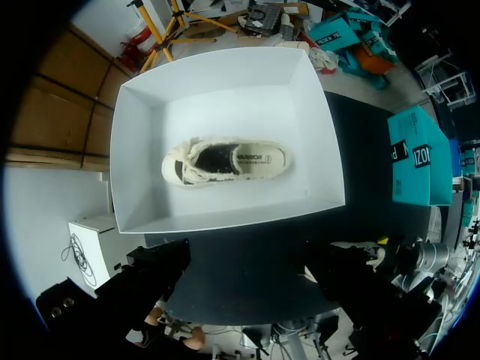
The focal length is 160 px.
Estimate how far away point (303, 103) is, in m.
0.286
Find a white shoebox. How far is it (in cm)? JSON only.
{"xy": [245, 93], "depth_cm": 34.0}
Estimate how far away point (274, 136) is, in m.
0.342
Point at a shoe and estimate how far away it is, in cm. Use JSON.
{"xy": [199, 161], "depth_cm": 27.7}
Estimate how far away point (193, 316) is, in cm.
34.4
